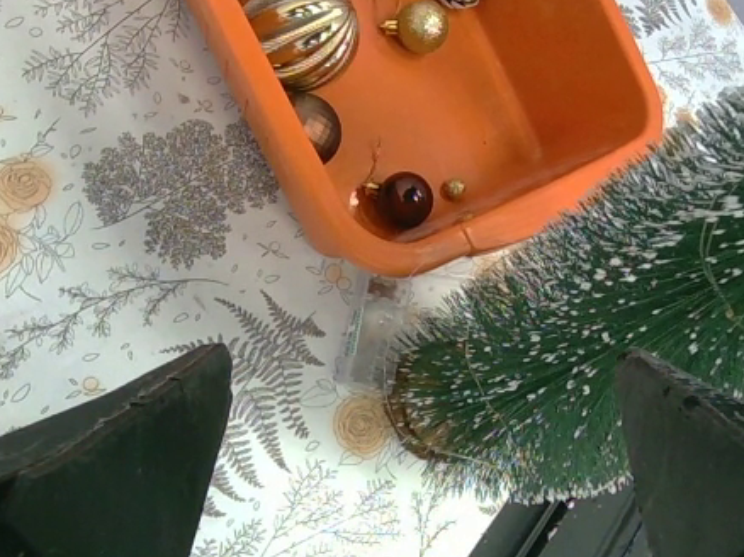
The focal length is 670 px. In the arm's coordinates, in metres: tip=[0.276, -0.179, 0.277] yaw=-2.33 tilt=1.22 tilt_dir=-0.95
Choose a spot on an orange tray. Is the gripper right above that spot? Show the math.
Orange tray: at (535, 101)
Going straight down, the gripper lands at: (202, 432)
Offset right in the picture ≈ 0.220 m
Offset up in the picture ≈ 0.264 m
Picture right, in the arm's axes = (cos(yaw), sin(yaw)) = (cos(-2.33), sin(-2.33)) = (-0.688, -0.725)
Picture up, in the arm's axes = (-sin(yaw), cos(yaw)) = (0.725, -0.688)
Move = offset right × picture right + offset up × picture up = 0.220 × (-0.688, -0.725) + 0.264 × (0.725, -0.688) = (0.040, -0.341) m
New position = tip + move = (0.276, -0.179) + (0.040, -0.341) = (0.316, -0.520) m
Distance to move = √(0.040² + (-0.341)²) = 0.343 m
Lined up (within 0.02 m)? 0.343 ≥ 0.02, so no
